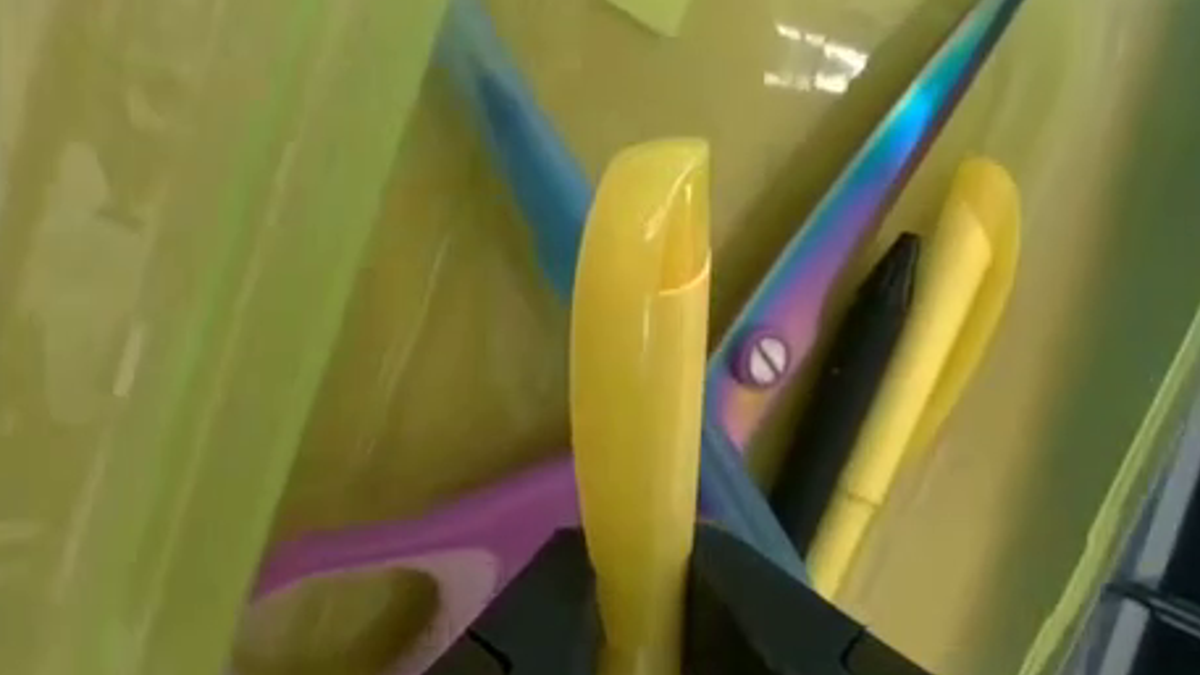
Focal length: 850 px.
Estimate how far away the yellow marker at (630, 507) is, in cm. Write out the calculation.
Actual size ~ 1.2 cm
Edge pixels: (580, 505), (693, 510)
Size in the image = sqrt((693 - 580)**2 + (510 - 505)**2) = 113 px
Distance = focal length * actual size / size in the image = 850 * 1.2 / 113 = 9.0 cm
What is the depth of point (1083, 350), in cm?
18.6
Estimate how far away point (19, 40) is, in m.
0.096
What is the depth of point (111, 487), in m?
0.112
